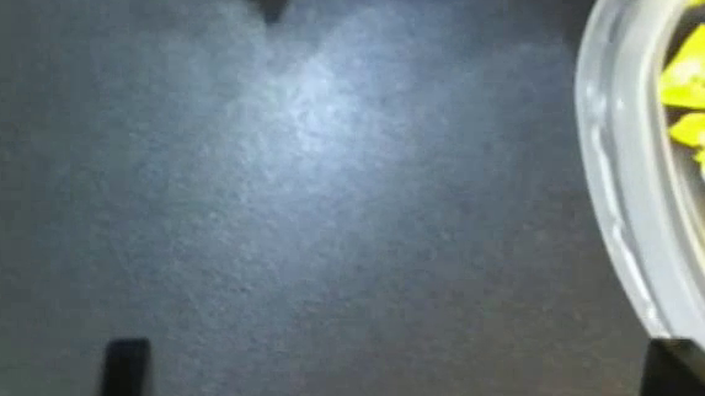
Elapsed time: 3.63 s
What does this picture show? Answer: A dark grey surface seen up close with a bright patch of light on it, part of a pale-rimmed container with bright pieces inside at the right edge, and dark gripper tips at the bottom.
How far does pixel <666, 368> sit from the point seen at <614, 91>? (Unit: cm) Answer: 8.2 centimetres
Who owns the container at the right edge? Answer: The photo can't tell that.
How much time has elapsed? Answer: 3.63 s
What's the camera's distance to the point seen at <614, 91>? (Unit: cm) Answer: 22.0 centimetres
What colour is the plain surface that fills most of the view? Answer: The surface is dark grey.
